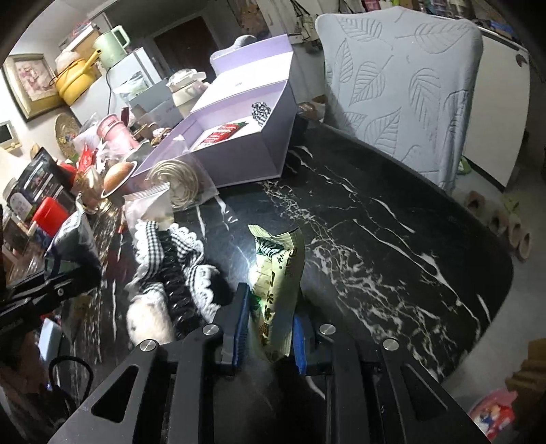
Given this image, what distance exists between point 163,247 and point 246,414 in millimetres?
137

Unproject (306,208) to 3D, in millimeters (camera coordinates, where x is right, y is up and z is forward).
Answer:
(33, 22, 185)

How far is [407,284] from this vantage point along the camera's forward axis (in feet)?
0.378

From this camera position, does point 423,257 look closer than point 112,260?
Yes

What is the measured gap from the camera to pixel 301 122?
11.60 inches

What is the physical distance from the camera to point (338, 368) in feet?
0.189

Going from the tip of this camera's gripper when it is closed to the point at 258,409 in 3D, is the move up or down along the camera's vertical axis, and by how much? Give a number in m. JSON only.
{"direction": "down", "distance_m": 0.075}

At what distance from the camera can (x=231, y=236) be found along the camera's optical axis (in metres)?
0.195

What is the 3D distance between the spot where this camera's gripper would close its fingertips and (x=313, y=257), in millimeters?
44

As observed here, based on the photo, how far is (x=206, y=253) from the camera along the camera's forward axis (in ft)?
0.636

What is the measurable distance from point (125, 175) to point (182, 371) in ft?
1.195

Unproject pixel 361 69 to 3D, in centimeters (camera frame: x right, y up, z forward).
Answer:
(22.0, 39.1, 35.3)

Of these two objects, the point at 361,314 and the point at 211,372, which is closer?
the point at 211,372

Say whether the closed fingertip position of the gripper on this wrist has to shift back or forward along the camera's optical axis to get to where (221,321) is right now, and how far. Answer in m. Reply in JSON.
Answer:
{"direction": "back", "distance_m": 0.042}

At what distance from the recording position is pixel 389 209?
0.503ft

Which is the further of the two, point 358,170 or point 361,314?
point 358,170

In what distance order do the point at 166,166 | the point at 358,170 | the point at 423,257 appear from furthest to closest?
the point at 166,166
the point at 358,170
the point at 423,257

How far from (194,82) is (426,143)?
0.564 m

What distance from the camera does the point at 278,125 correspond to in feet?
0.745

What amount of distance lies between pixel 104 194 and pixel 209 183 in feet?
0.863

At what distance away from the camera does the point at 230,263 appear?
177 mm

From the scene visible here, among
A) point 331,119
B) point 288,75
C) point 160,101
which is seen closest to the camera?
point 288,75

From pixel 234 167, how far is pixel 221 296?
0.139 m

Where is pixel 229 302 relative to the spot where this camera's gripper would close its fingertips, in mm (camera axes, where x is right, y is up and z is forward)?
(-32, -17, 25)

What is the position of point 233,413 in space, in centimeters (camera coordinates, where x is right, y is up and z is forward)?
(-2.3, -11.9, 10.0)

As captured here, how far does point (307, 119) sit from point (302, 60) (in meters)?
1.928

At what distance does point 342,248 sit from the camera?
149 millimetres
